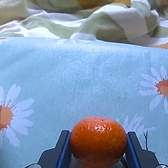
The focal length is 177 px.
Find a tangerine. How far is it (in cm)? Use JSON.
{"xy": [98, 142], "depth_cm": 9.9}
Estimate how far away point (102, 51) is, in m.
0.182
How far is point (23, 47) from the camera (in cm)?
18.0
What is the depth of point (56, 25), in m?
0.453
